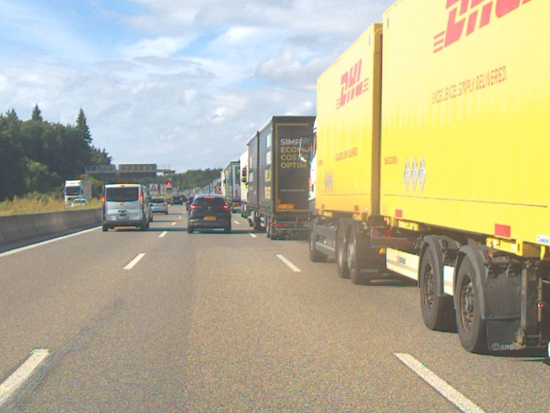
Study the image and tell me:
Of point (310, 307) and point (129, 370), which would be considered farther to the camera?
point (310, 307)

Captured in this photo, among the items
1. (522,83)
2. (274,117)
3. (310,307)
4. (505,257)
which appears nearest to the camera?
(522,83)

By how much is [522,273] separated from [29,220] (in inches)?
1256

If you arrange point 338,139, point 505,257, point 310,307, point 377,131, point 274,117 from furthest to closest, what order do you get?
point 274,117 → point 338,139 → point 377,131 → point 310,307 → point 505,257

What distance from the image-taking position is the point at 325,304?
49.6ft

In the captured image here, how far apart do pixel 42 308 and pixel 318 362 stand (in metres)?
5.53

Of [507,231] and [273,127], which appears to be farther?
[273,127]

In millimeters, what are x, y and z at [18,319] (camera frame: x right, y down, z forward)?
(-3101, 1304, 12846)

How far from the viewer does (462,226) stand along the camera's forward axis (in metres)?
11.2

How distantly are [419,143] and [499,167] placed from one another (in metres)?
3.64

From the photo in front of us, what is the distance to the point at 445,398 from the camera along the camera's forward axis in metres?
8.29

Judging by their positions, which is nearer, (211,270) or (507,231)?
(507,231)

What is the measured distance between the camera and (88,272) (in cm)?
2061

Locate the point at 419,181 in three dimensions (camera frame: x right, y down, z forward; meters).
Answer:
(1.79, -0.29, 13.37)

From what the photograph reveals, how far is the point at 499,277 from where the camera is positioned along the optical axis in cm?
1053

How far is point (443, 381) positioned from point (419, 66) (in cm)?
545

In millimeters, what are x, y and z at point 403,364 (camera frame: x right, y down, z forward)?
(1189, 1391, 10015)

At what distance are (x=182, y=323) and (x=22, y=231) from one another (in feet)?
86.0

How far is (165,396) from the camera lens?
8142mm

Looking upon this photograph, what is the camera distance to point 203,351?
1056 centimetres

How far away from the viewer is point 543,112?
870 cm

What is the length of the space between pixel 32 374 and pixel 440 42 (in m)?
6.03

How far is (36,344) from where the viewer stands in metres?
10.7
